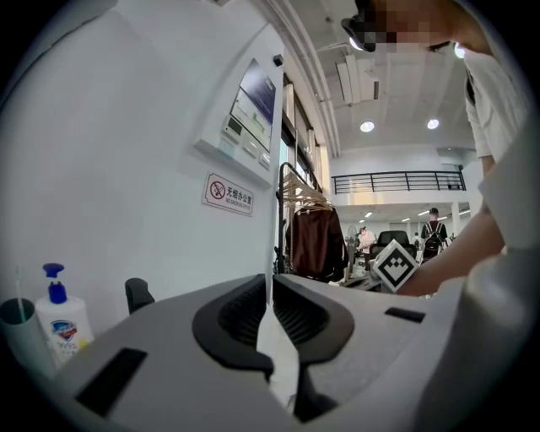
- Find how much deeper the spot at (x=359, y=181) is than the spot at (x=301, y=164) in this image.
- 7.2 feet
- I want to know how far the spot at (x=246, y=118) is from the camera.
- 1.6 feet
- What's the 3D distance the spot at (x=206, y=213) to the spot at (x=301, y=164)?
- 7.7 feet
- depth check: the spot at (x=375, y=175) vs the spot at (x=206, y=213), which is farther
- The spot at (x=375, y=175)
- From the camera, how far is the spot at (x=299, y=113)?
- 10.0 feet
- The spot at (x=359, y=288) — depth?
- 0.7 feet
